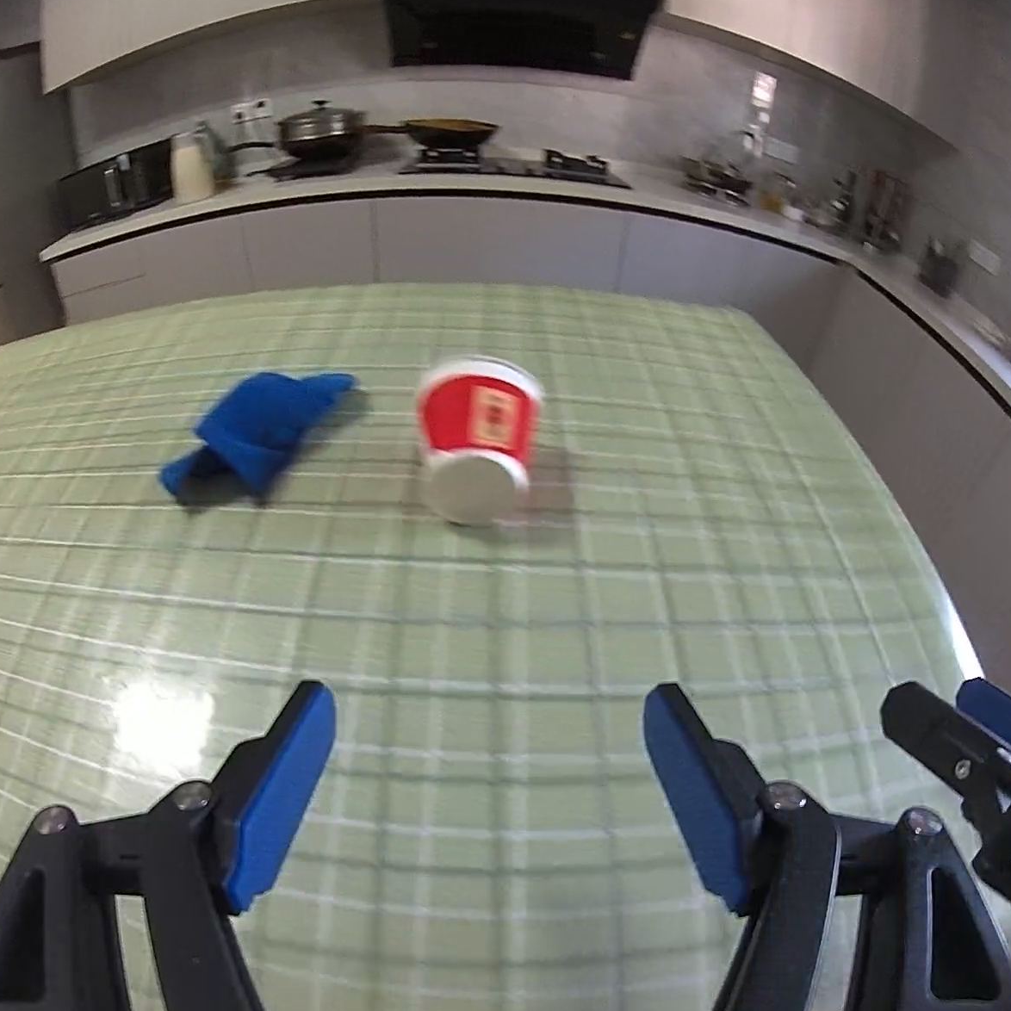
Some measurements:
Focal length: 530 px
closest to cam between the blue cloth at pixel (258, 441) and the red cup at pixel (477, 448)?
the red cup
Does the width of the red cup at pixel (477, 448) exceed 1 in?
yes
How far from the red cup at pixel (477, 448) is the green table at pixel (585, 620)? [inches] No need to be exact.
4 in
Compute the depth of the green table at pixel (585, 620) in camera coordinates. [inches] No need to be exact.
10 in
